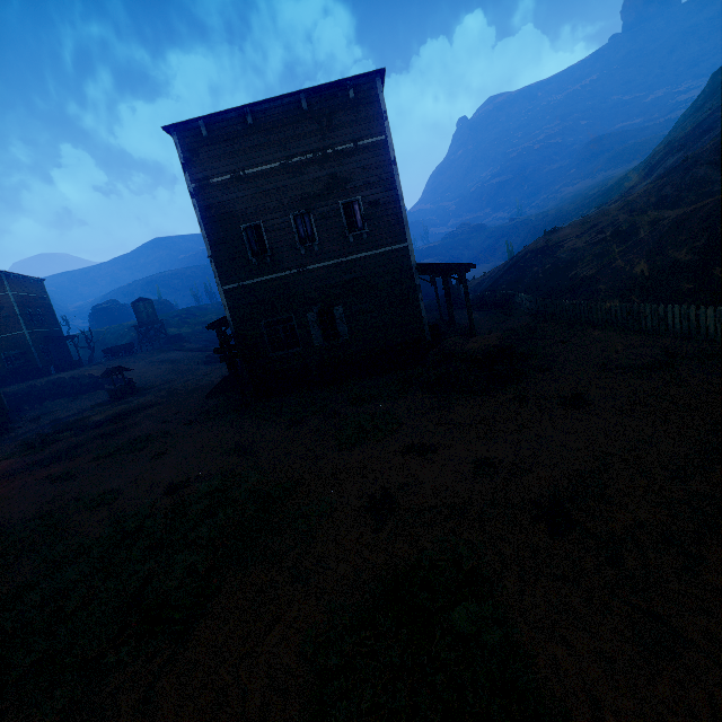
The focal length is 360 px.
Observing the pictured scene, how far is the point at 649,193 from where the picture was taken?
81.9 ft

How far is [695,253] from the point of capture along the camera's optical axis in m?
13.2

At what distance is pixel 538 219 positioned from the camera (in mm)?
72500

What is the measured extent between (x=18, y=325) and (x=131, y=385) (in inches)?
821

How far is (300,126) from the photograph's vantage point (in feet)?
44.7

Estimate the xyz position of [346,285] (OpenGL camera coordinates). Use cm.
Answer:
(-58, 307, -1475)

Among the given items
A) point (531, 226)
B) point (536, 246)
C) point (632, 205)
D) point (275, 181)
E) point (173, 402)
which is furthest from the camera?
point (531, 226)

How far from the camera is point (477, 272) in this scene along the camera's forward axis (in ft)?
243

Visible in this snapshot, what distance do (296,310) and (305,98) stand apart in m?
7.81

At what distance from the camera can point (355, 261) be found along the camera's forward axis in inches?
573

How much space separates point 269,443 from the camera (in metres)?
10.5

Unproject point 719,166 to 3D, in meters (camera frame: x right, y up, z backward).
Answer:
(20.23, 10.99, -20.39)

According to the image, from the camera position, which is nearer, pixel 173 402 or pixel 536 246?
pixel 173 402

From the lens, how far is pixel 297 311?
14977 mm

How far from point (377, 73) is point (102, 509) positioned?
16420 mm

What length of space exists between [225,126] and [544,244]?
25.2 m

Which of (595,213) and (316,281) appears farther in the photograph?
(595,213)

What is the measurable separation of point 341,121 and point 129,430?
1569cm

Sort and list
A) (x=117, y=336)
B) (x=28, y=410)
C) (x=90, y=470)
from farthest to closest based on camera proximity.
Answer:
(x=117, y=336) > (x=28, y=410) > (x=90, y=470)

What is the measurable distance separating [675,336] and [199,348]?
4704 cm

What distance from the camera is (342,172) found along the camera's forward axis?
45.7ft

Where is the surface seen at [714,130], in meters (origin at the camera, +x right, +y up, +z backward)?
(30.31, 19.77, -30.94)

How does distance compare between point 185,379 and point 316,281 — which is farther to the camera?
point 185,379
